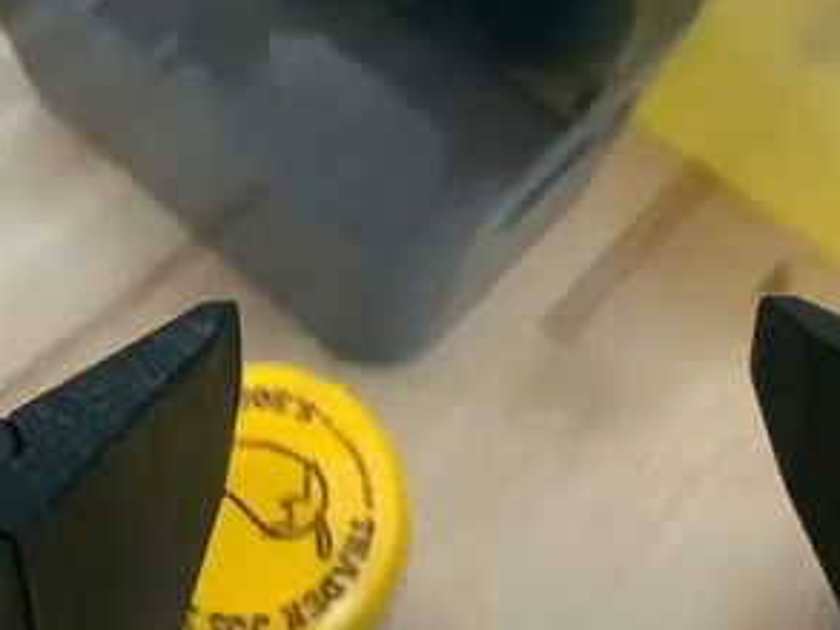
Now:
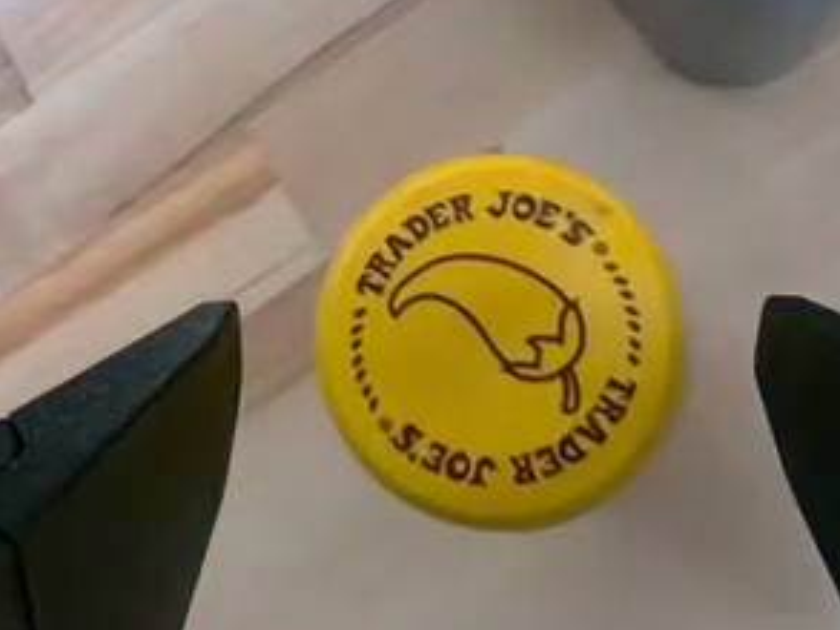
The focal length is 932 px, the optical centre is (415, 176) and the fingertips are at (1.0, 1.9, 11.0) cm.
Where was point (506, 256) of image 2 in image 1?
[253, 435]
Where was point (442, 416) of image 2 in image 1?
[217, 590]
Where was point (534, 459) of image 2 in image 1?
[302, 605]
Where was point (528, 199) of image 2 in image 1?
[266, 393]
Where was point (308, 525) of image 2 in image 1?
out of view
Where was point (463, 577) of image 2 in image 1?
out of view
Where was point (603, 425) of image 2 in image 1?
[354, 561]
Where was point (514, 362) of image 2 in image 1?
[271, 523]
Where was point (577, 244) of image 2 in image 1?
[309, 422]
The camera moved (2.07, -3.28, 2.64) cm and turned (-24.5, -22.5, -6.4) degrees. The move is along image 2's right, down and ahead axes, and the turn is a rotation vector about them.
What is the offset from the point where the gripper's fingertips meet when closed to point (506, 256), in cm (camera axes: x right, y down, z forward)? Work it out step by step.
Match in image 1: (253, 435)
Lens distortion: small
Corrected for the turn = (253, 435) rotated by (24.5, 22.5, 6.4) degrees = (624, 26)
Disparity in y = 26 - 256 = -230 px
Pixels from centre = 26 - 176 = -150 px
Depth = (focal length * move down - pixels from centre * move ahead) / disparity = (932 * (-3.28) - (-150) * 2.64) / (-230) = (-3056.96 - (-396)) / (-230) = -2660.96 / (-230) = 11.6 cm
Right of the camera = (x - centre x) * depth / focal length = (506 - 415) * 11.6 / 932 = 1.1 cm
Down from the camera = (y - centre y) * depth / focal length = (256 - 176) * 11.6 / 932 = 1.0 cm
Offset = (right, down, depth) - fingertips = (1.1, 1.0, 11.6) - (1.0, 1.9, 11.0) = (0.1, -0.9, 0.6) cm
Would closing now pinch that exact spot? maybe
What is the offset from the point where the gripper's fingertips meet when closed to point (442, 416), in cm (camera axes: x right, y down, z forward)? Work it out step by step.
Match in image 1: (217, 590)
Lens distortion: small
Corrected for the turn = (217, 590) rotated by (24.5, 22.5, 6.4) degrees = (574, 160)
Disparity in y = 160 - 416 = -256 px
Pixels from centre = 160 - 176 = -16 px
Depth = (focal length * move down - pixels from centre * move ahead) / disparity = (932 * (-3.28) - (-16) * 2.64) / (-256) = (-3056.96 - (-42.24)) / (-256) = -3014.72 / (-256) = 11.8 cm
Right of the camera = (x - centre x) * depth / focal length = (442 - 415) * 11.8 / 932 = 0.3 cm
Down from the camera = (y - centre y) * depth / focal length = (416 - 176) * 11.8 / 932 = 3.0 cm
Offset = (right, down, depth) - fingertips = (0.3, 3.0, 11.8) - (1.0, 1.9, 11.0) = (-0.7, 1.1, 0.8) cm
Would closing now pinch that exact spot? maybe
